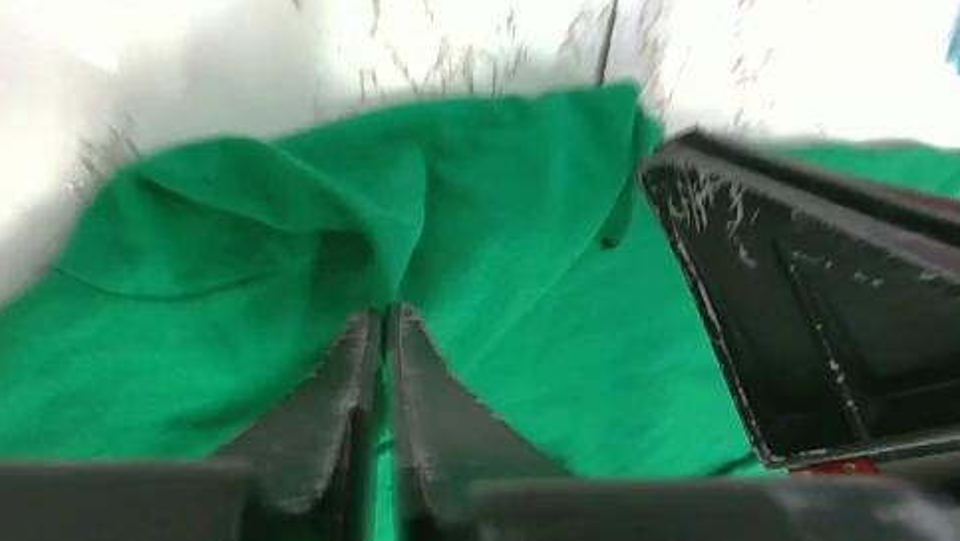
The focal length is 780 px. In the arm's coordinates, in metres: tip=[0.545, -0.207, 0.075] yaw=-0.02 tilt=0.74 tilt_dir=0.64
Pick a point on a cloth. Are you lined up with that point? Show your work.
Cloth: at (225, 255)
Going straight down, the gripper lands at: (267, 233)
Error right in the picture ~ -0.011 m
Error up in the picture ~ -0.003 m
Picture right, in the arm's axes = (cos(yaw), sin(yaw)) = (cos(-0.02), sin(-0.02)) = (1.000, -0.020)
Picture up, in the arm's axes = (-sin(yaw), cos(yaw)) = (0.020, 1.000)
Move = error right * picture right + error up * picture up = -0.011 * (1.000, -0.020) + (-0.003) * (0.020, 1.000) = (-0.011, -0.003) m
New position = tip + move = (0.545, -0.207) + (-0.011, -0.003) = (0.534, -0.210) m
Distance to move = sqrt((-0.011)**2 + (-0.003)**2) = 0.011 m
Lined up (within 0.02 m)? 0.011 < 0.02, so yes
